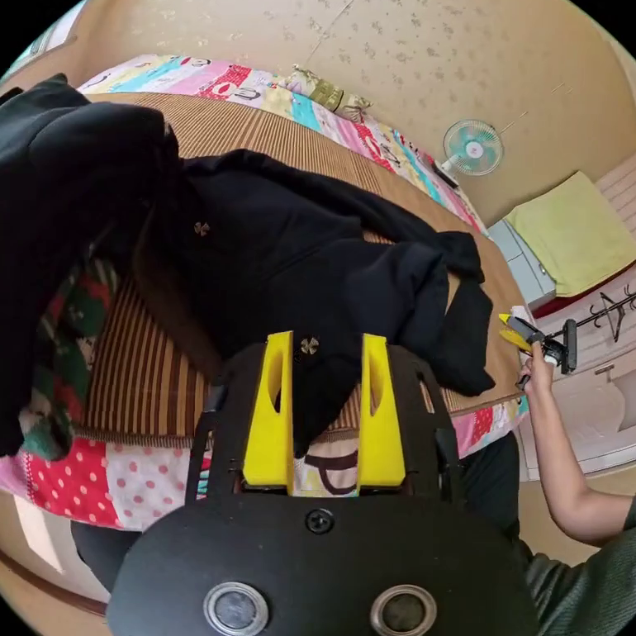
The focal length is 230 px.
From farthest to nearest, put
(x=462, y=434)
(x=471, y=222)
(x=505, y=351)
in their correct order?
(x=471, y=222) → (x=505, y=351) → (x=462, y=434)

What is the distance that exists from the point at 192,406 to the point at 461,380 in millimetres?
486

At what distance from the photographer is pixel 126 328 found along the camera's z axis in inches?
8.86

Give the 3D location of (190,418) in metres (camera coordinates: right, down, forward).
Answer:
(-0.140, 0.105, 0.216)

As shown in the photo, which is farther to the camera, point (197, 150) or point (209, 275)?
point (197, 150)

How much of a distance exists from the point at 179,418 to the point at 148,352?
0.08 metres

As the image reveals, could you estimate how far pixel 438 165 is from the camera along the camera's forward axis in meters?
1.46

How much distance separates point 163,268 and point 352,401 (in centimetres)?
31.8

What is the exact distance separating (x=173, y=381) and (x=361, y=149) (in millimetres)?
1119

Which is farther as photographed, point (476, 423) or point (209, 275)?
point (476, 423)

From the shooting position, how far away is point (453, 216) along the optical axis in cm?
105.1

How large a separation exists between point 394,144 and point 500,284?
1098 mm

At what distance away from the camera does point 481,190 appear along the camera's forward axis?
1836 millimetres

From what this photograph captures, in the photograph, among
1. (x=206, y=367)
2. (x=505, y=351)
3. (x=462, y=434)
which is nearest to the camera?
(x=206, y=367)

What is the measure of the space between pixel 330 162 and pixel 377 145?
0.65m

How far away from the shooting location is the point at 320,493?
246mm

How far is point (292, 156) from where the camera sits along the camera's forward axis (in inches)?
22.80

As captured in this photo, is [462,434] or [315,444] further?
[462,434]

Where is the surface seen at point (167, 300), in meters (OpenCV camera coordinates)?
(-0.186, -0.025, 0.255)

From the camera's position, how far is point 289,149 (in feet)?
1.95

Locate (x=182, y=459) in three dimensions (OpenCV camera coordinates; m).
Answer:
(-0.146, 0.144, 0.192)

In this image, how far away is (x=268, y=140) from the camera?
569 mm

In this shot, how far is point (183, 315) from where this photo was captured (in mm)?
258
